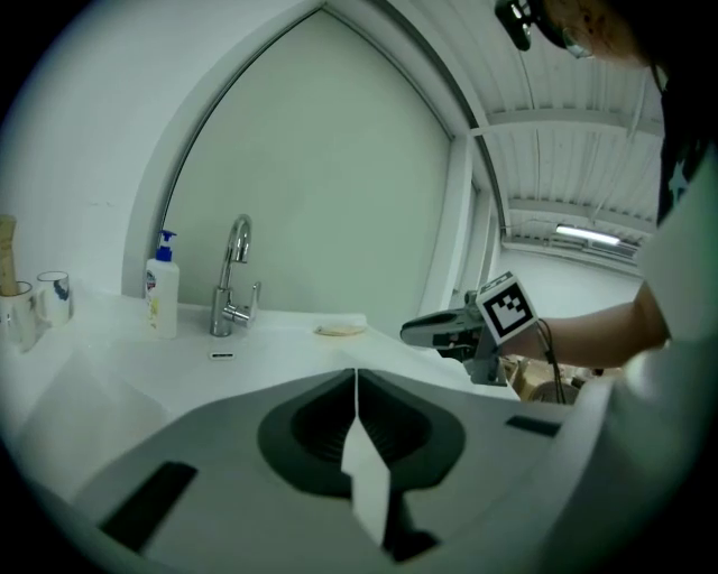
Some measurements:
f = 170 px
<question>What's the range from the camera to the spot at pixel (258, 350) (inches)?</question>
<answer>13.1 inches</answer>
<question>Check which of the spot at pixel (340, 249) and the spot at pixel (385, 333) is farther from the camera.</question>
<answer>The spot at pixel (385, 333)</answer>
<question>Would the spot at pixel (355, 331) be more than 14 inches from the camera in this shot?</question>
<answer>Yes</answer>
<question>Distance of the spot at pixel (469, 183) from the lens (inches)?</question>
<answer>50.4 inches</answer>
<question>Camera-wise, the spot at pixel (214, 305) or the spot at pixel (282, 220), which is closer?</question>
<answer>The spot at pixel (214, 305)</answer>
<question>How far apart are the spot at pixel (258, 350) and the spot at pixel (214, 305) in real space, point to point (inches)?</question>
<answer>5.3 inches</answer>
